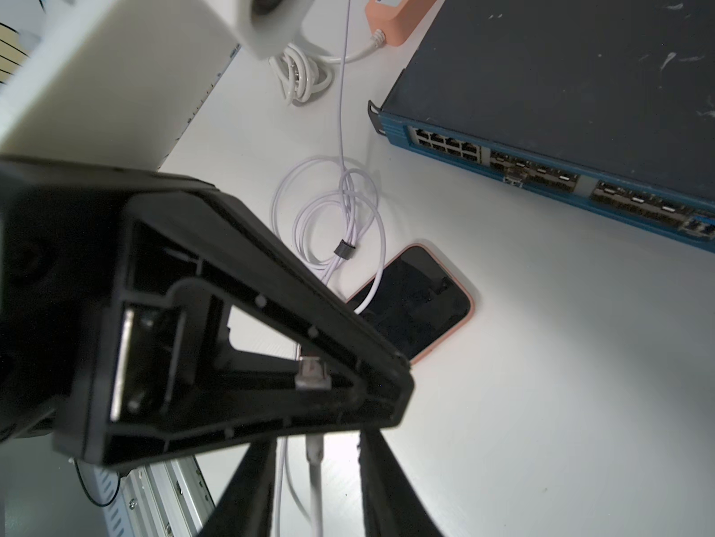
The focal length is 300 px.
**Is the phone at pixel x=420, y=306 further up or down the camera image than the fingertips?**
up

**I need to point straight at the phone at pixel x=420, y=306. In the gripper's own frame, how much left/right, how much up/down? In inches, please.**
3.3 right, 2.0 down

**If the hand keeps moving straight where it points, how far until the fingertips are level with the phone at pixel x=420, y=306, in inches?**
5.7

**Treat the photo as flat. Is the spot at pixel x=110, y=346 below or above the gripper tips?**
above

